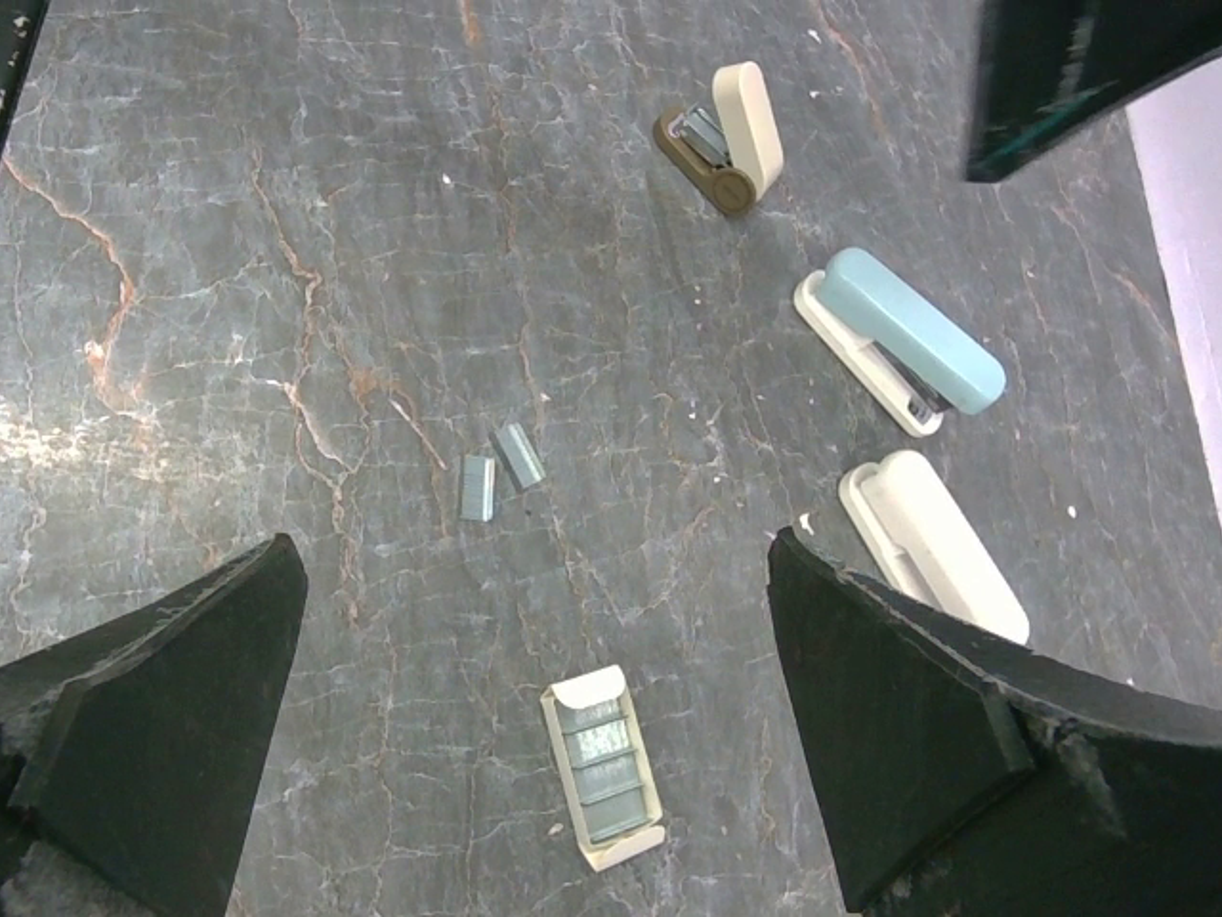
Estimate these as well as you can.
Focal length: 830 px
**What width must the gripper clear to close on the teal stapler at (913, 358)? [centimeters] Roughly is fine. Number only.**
5

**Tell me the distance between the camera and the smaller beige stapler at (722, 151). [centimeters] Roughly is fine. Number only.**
41

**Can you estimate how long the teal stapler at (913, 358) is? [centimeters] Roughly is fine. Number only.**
10

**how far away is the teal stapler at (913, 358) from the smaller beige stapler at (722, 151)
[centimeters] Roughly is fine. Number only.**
14

